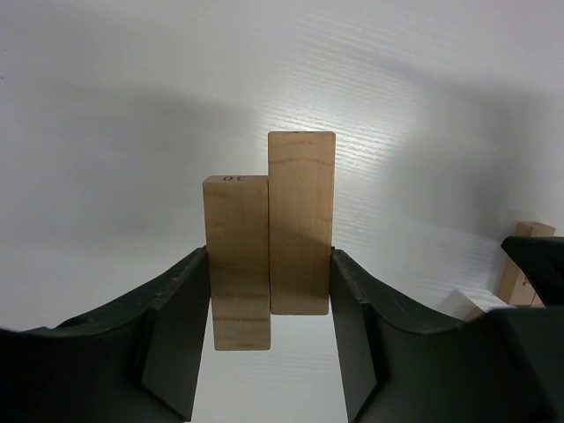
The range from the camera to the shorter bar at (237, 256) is 13.8 centimeters.
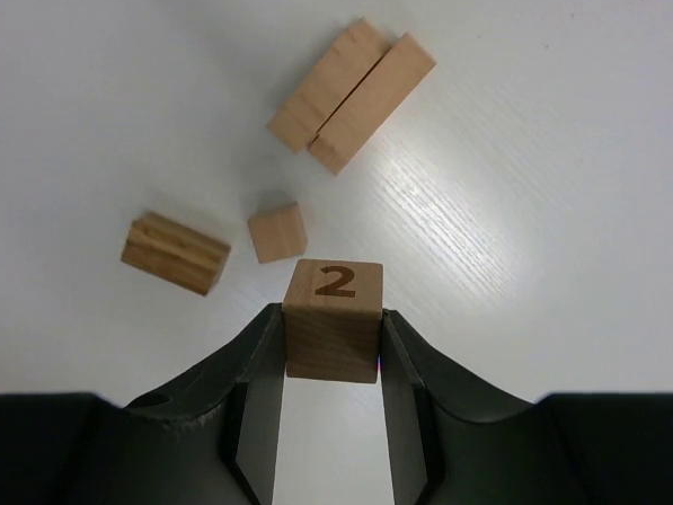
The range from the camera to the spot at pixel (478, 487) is 5.5 centimeters.
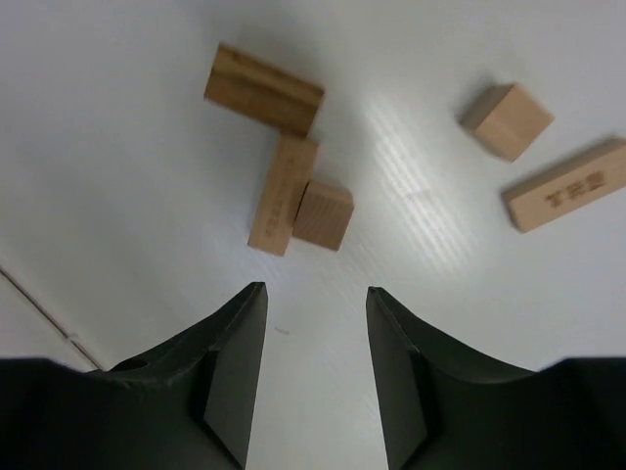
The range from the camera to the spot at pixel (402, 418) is 8.8 centimeters.
